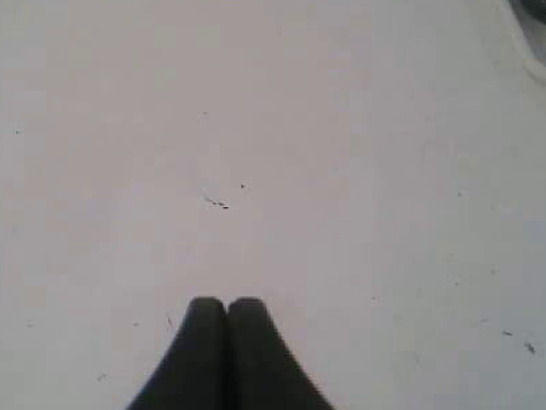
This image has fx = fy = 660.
Question: Need depth of the spot at (x=488, y=225) from the camera. [m]
Answer: 0.304 m.

Question: From the camera, how far is the spot at (x=45, y=16)? [m]
Answer: 0.487 m.

Question: How far is the spot at (x=306, y=391) from me, looking through this camera? [m]
Answer: 0.088 m.

Question: I want to know how far the spot at (x=235, y=375) is from the camera. [m]
Answer: 0.092 m.

Question: I'd like to know which is nearer the camera: the spot at (x=278, y=211) or the spot at (x=447, y=306).
Answer: The spot at (x=447, y=306).

Question: distance from camera to the spot at (x=263, y=229)? [m]
Answer: 0.315 m.

